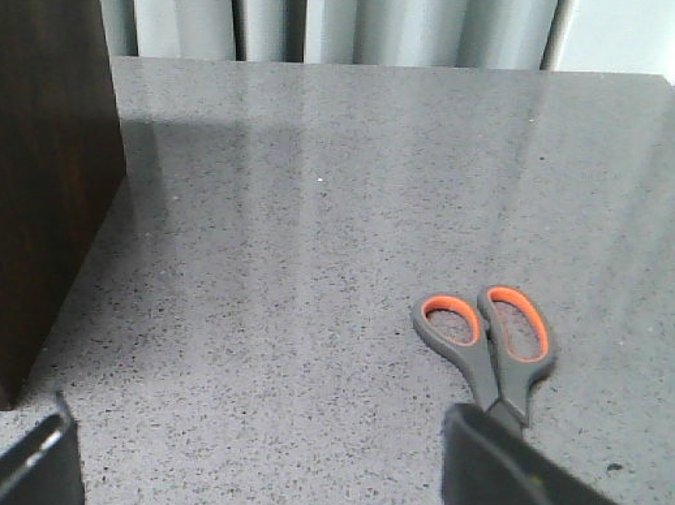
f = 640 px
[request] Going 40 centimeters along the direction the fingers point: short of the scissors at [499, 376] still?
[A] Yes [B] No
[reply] B
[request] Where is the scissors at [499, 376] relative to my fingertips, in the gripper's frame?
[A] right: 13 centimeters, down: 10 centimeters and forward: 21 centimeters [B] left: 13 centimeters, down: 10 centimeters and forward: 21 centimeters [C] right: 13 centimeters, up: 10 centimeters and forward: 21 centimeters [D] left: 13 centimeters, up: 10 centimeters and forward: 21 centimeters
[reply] A
